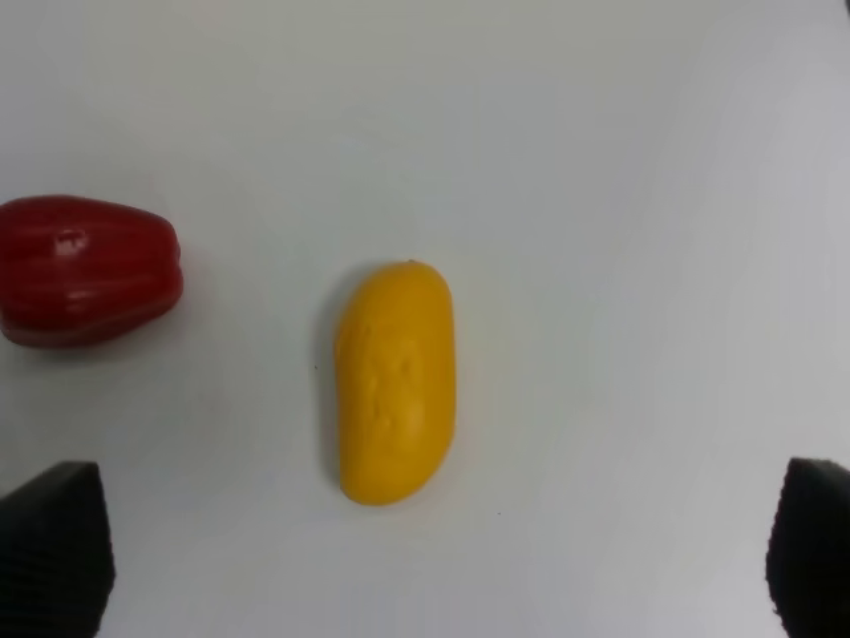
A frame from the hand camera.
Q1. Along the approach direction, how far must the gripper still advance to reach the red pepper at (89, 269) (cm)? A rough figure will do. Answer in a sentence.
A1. In the gripper's forward direction, the gap from the tips to the red pepper at (89, 269) measures 24 cm.

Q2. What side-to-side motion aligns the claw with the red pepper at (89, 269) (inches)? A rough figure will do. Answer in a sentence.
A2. The left-right offset of the red pepper at (89, 269) with respect to the end effector is 6 in to the left.

